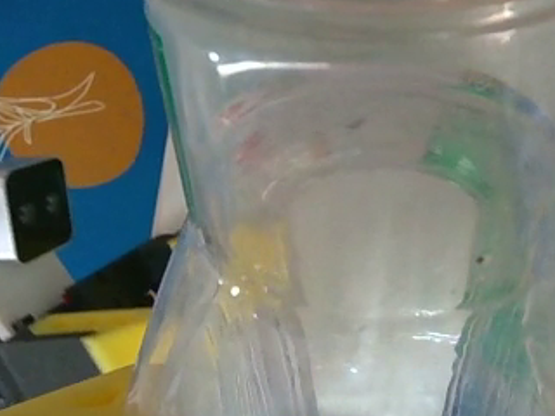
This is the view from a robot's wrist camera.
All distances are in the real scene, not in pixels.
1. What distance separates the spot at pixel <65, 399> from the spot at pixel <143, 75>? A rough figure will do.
roughly 0.76 metres
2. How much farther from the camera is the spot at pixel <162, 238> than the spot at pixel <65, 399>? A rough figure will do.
roughly 0.29 metres
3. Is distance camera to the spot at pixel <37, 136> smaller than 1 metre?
yes
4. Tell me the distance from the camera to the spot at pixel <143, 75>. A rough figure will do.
roughly 0.81 metres
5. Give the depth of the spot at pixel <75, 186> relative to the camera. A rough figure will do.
roughly 0.78 metres
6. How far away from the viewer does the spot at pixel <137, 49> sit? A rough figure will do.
roughly 0.80 metres
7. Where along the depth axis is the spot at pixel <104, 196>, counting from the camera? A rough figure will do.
roughly 0.80 metres
